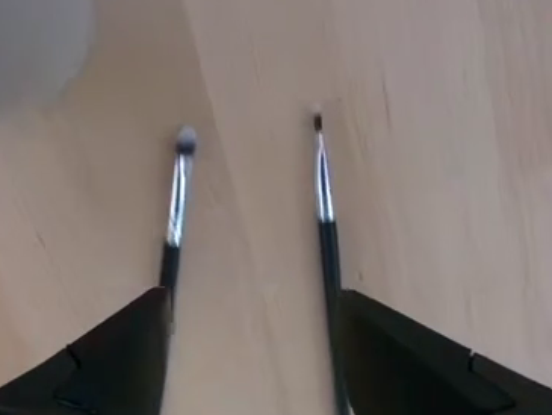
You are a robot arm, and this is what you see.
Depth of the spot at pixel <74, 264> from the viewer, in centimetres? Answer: 17.0 cm
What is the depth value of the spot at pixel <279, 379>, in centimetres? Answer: 19.0 cm
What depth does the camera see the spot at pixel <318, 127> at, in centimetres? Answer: 17.3 cm
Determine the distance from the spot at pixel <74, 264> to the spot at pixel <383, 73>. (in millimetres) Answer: 127 mm
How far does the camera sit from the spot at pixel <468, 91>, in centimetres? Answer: 18.0 cm
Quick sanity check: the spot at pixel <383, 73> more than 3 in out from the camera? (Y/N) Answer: Y
